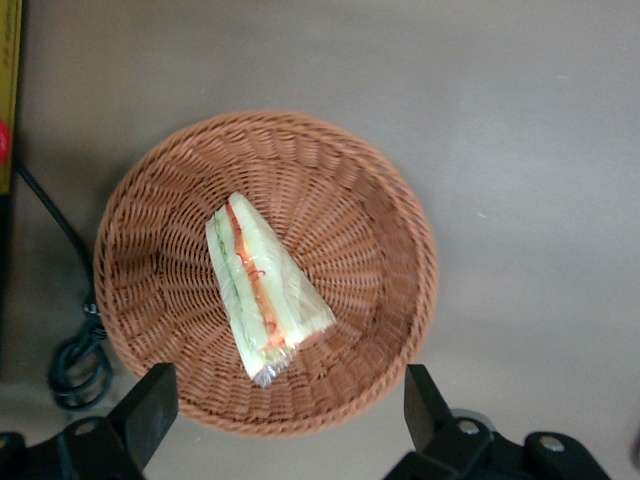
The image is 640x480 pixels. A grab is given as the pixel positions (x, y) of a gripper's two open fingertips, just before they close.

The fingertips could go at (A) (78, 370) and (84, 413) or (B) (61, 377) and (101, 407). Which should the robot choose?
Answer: A

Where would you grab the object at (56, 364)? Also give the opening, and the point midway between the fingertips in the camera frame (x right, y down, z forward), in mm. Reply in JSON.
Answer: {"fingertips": [[34, 360], [106, 414]], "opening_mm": 90, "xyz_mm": [-258, 146, 394]}

